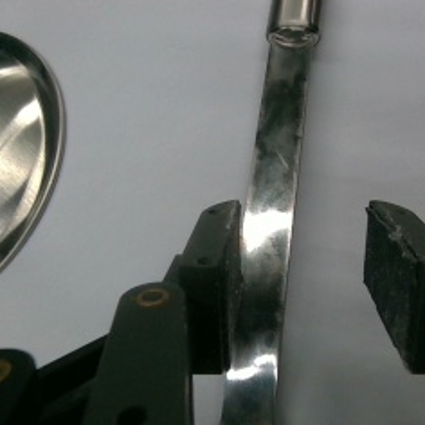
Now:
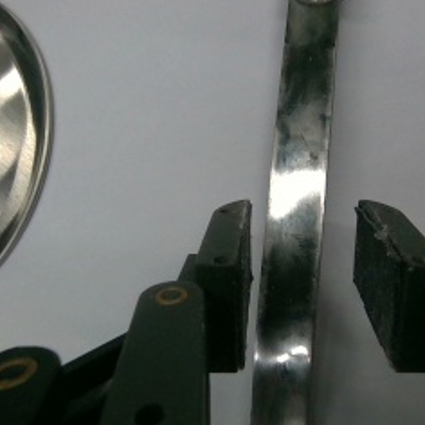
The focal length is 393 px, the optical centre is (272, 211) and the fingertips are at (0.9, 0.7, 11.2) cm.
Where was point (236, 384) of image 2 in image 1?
[211, 388]
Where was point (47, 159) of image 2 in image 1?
[56, 173]
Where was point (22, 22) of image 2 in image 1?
[46, 61]
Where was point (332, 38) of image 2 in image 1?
[304, 74]
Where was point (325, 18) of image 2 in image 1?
[299, 58]
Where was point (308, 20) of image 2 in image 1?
[285, 59]
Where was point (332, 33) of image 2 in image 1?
[304, 70]
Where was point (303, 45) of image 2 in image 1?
[280, 79]
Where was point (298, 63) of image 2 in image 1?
[275, 94]
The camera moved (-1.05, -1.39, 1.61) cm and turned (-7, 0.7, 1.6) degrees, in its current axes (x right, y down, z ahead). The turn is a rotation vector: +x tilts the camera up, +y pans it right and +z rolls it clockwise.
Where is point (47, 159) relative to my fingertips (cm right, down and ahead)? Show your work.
In image 1: (56, 173)
Lens distortion: small
Without the rotation = (56, 173) rotated by (7, -0.7, -1.6) degrees = (44, 130)
Shift in y = 130 − 159 = -29 px
Pixels from centre = 130 − 211 = -81 px
Depth = (focal length × move down − pixels from centre × move ahead) ÷ shift = (393 × (-1.39) − (-81) × 1.61) ÷ (-29) = (-546.27 − (-130.41)) ÷ (-29) = -415.86 ÷ (-29) = 14.3 cm
Right of the camera = (x − centre x) × depth ÷ focal length = (47 − 272) × 14.3 ÷ 393 = -8.2 cm
Down from the camera = (y − centre y) × depth ÷ focal length = (159 − 211) × 14.3 ÷ 393 = -1.9 cm
From the fingertips = (right, down, depth) − fingertips = (-8.2, -1.9, 14.3) − (0.9, 0.7, 11.2) = (-9.1, -2.6, 3.1) cm
Between the fingers? no
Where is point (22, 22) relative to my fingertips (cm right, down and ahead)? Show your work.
In image 1: (46, 61)
Lens distortion: small
Without the rotation = (46, 61) rotated by (7, -0.7, -1.6) degrees = (22, 9)
Shift in y = 9 − 22 = -13 px
Pixels from centre = 9 − 211 = -202 px
Depth = (focal length × move down − pixels from centre × move ahead) ÷ shift = (393 × (-1.39) − (-202) × 1.61) ÷ (-13) = (-546.27 − (-325.22)) ÷ (-13) = -221.05 ÷ (-13) = 17.0 cm
Right of the camera ≈ -11.0 cm
Down from the camera ≈ -8.3 cm
From the fingertips = (right, down, depth) − fingertips = (-11.0, -8.3, 17.0) − (0.9, 0.7, 11.2) = (-11.9, -9.0, 5.8) cm
Between the fingers? no
